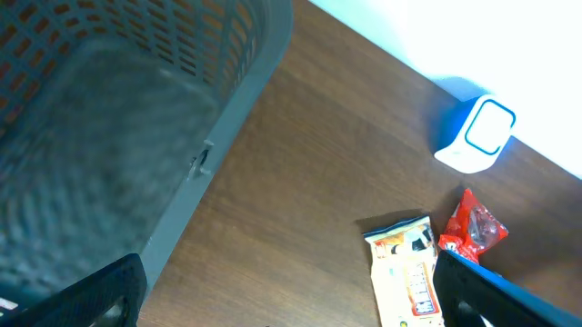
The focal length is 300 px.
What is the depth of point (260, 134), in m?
0.498
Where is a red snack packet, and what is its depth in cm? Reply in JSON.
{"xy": [474, 232], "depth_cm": 53.4}
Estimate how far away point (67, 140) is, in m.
0.407
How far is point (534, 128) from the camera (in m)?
0.585
